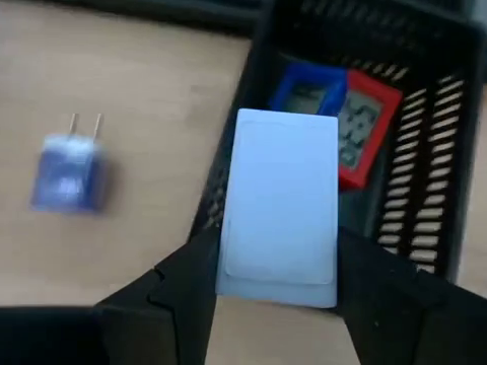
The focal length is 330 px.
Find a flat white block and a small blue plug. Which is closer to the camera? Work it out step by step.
Flat white block: at (285, 207), depth ≈ 9.8 cm
Small blue plug: at (67, 174), depth ≈ 15.5 cm
Comparison: 9.8 < 15.5
Answer: flat white block
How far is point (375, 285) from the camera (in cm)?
7.4
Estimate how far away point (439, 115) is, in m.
0.173
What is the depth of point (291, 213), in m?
0.097
